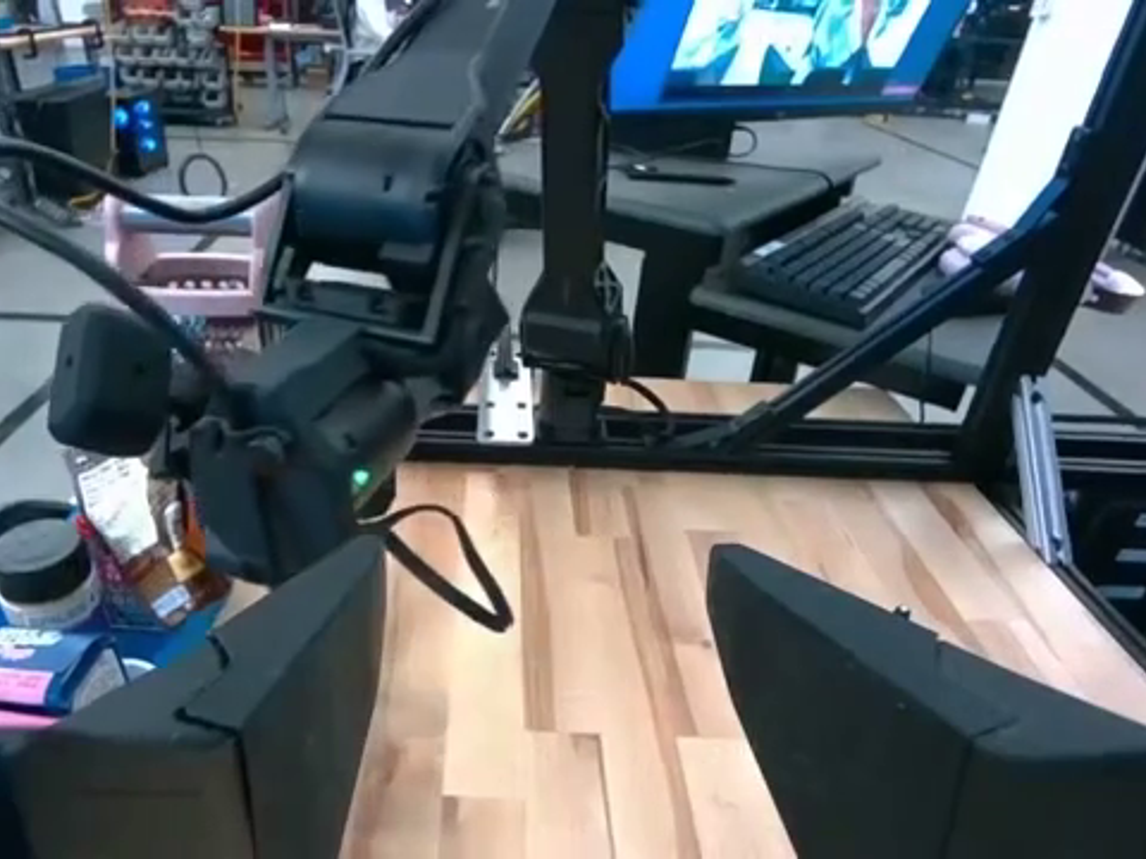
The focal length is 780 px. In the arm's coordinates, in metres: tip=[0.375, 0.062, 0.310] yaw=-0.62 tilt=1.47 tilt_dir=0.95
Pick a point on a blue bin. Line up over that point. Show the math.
Blue bin: pixel (68, 650)
Where the gripper would land: below the picture
Offset right in the picture ~ -0.177 m
Offset up in the picture ~ 0.151 m
Picture right, in the arm's axes = (cos(yaw), sin(yaw)) = (cos(-0.62), sin(-0.62)) = (0.814, -0.581)
Picture up, in the arm's axes = (-sin(yaw), cos(yaw)) = (0.581, 0.814)
Move = offset right * picture right + offset up * picture up = -0.177 * (0.814, -0.581) + 0.151 * (0.581, 0.814) = (-0.056, 0.226) m
New position = tip + move = (0.375, 0.062) + (-0.056, 0.226) = (0.319, 0.288) m
Length of the move = sqrt((-0.056)**2 + 0.226**2) = 0.233 m
Lined up before moving (within 0.02 m)? 0.233 >= 0.02, so no
